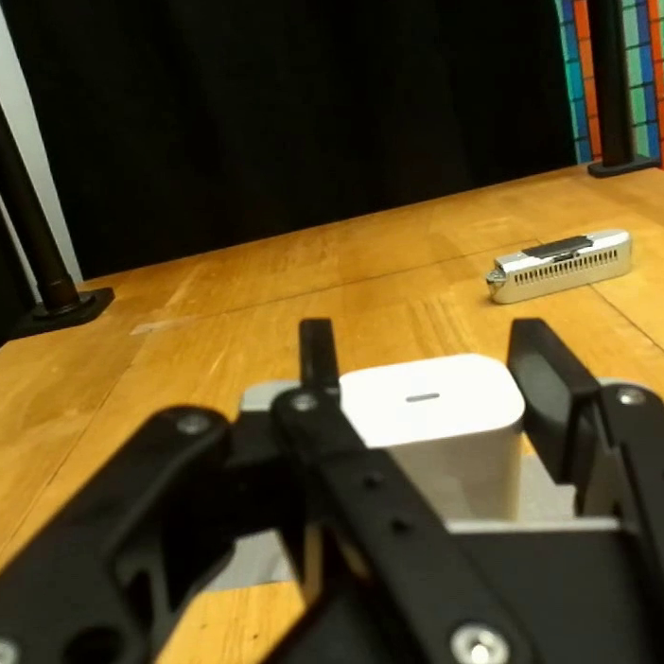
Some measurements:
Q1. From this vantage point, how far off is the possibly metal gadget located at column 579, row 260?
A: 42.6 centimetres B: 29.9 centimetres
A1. A: 42.6 centimetres

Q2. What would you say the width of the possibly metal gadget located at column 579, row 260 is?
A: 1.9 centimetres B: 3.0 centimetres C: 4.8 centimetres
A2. B: 3.0 centimetres

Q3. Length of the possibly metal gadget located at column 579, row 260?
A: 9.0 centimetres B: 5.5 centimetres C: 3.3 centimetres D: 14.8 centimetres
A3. A: 9.0 centimetres

